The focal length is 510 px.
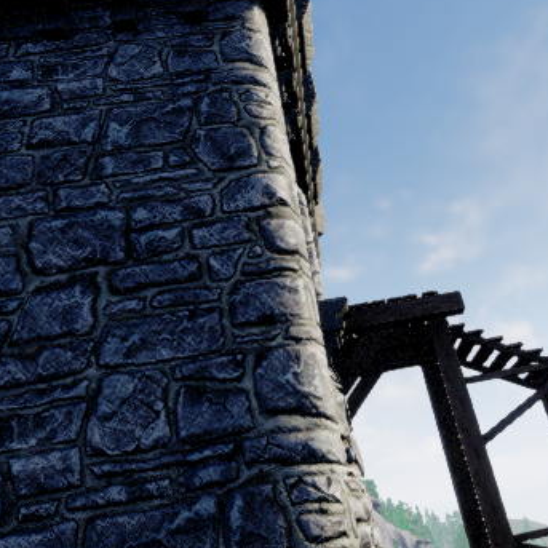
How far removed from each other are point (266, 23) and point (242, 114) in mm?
2385

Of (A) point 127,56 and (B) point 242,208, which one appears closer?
(B) point 242,208

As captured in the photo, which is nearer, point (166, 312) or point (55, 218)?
point (166, 312)

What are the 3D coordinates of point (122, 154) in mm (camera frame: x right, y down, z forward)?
(-1858, -1516, 6687)

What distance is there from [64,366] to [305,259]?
272 centimetres

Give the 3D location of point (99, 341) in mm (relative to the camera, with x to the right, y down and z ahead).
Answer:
(-1728, 672, 5521)

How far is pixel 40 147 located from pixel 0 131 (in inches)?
26.0

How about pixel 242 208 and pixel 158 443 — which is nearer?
pixel 158 443

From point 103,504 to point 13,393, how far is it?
1.46 m

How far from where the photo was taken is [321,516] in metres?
4.50

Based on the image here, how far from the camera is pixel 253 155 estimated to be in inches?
253

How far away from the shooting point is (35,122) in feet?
23.4

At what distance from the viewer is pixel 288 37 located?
344 inches

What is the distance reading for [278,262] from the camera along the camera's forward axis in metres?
5.70

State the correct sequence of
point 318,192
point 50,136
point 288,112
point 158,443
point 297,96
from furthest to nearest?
point 318,192, point 297,96, point 288,112, point 50,136, point 158,443

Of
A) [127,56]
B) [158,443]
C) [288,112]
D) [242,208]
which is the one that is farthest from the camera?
[288,112]

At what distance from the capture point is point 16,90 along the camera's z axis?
7453 mm

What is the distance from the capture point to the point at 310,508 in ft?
14.8

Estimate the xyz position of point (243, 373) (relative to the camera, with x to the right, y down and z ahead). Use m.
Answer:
(-0.27, 0.97, 5.15)

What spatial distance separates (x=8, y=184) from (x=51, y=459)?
3.43 meters

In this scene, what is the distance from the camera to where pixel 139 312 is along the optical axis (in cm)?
562

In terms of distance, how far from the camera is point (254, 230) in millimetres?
5907

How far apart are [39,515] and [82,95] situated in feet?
17.0
